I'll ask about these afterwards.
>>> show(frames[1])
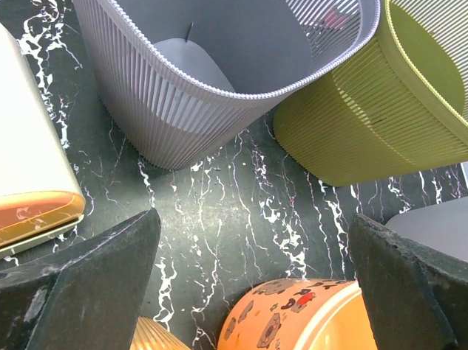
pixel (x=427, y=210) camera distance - 53.9 cm
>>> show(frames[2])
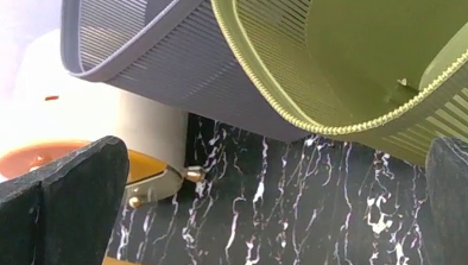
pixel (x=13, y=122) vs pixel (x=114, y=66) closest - pixel (x=114, y=66)
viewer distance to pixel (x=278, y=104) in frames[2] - 29.9 cm
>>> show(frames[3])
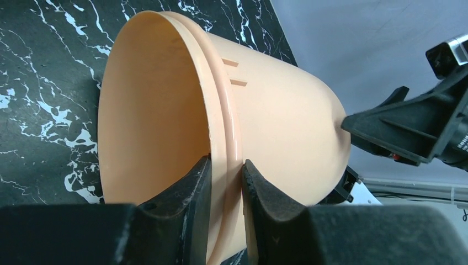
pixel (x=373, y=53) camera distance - 52.4 cm
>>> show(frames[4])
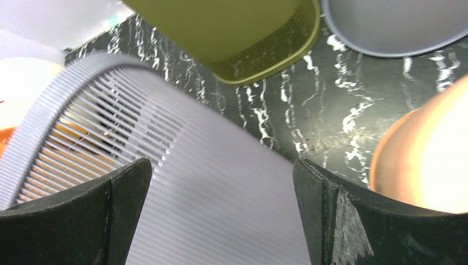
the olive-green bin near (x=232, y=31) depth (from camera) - 35.9 cm
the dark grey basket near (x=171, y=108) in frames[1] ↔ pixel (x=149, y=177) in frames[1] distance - 23.6 cm
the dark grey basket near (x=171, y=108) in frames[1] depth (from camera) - 26.8 cm
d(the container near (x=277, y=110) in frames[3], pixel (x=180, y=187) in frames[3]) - 10.7 cm
